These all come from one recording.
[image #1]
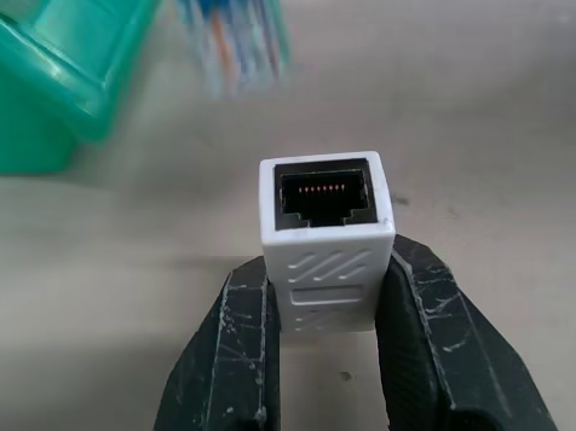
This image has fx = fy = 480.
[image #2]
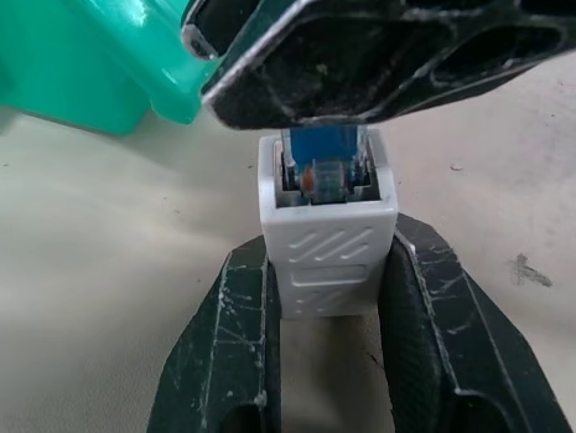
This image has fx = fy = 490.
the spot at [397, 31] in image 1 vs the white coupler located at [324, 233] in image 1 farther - the spot at [397, 31] in image 1
